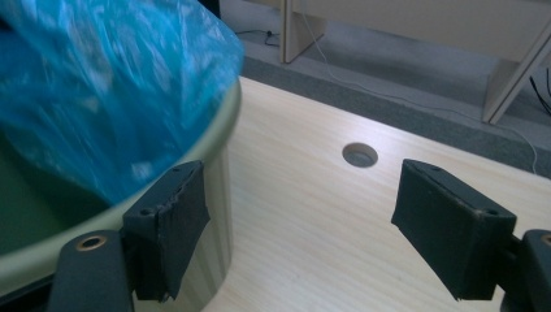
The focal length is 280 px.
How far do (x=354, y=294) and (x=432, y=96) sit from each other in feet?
5.379

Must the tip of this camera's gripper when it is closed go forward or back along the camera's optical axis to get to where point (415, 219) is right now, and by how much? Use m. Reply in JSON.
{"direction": "back", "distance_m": 0.025}

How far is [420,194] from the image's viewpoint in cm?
8.4

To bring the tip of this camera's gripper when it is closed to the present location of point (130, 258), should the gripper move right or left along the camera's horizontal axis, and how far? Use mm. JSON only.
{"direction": "left", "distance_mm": 40}

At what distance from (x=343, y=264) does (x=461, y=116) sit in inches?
60.67

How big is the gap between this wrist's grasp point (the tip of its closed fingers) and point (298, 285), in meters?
0.208

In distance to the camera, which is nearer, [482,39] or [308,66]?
[482,39]

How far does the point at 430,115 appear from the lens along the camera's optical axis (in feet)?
4.903

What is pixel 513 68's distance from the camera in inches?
51.78

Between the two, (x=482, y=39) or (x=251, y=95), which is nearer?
(x=251, y=95)

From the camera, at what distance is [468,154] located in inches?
15.97

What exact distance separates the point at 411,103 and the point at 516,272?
5.554 ft

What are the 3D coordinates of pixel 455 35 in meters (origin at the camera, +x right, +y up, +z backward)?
(0.844, 0.563, -1.311)

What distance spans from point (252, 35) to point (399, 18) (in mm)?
1090

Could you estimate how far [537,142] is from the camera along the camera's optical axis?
1343 mm

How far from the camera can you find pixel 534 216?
0.335 meters

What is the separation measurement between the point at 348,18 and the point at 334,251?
1.520 m

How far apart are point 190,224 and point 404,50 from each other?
7.404ft

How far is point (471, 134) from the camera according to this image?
1387mm

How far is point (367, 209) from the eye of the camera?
342mm

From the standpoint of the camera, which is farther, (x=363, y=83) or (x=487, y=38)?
(x=363, y=83)

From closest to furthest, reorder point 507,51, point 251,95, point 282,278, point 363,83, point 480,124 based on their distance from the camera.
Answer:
1. point 282,278
2. point 251,95
3. point 507,51
4. point 480,124
5. point 363,83

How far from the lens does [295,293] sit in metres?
0.275

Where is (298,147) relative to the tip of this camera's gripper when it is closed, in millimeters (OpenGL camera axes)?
(25, 19, -303)

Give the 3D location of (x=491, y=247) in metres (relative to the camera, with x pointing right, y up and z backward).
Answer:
(0.050, -0.021, -0.065)

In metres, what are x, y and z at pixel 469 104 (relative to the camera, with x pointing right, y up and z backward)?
(1.083, 0.286, -1.559)

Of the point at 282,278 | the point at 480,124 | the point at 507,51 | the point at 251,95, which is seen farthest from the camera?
the point at 480,124
